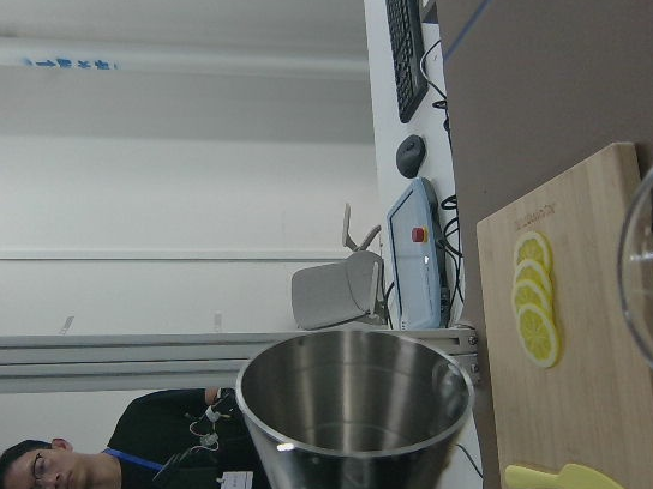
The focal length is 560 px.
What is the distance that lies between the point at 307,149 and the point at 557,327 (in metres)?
2.412

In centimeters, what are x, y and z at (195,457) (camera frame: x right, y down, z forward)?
(-28.5, 46.2, 118.5)

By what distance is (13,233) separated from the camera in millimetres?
2492

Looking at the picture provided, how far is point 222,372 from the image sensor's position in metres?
0.617

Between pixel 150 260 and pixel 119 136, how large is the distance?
2.072 feet

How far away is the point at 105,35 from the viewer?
2.479 m

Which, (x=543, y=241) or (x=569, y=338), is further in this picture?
(x=543, y=241)

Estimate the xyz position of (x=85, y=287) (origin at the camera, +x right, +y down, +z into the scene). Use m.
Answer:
(-1.095, 0.194, 2.496)

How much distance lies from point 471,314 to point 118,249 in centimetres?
219.1

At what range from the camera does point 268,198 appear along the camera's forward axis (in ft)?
8.969

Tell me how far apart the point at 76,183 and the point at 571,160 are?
8.239ft

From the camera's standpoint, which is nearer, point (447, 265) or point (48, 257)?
point (447, 265)

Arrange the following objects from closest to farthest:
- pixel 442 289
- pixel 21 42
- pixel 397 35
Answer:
pixel 442 289, pixel 397 35, pixel 21 42

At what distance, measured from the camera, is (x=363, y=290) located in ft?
7.245

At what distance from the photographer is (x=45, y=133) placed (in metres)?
2.609

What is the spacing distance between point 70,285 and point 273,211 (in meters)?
0.995

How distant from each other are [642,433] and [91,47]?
8.196 feet

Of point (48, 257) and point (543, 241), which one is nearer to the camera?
point (543, 241)

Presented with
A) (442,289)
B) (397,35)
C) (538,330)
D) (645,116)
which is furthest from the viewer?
(397,35)

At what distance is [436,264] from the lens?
1.015m

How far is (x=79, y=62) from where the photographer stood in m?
2.372

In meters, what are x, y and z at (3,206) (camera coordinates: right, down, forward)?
(-1.483, -0.174, 2.510)

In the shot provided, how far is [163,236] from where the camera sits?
2.605m
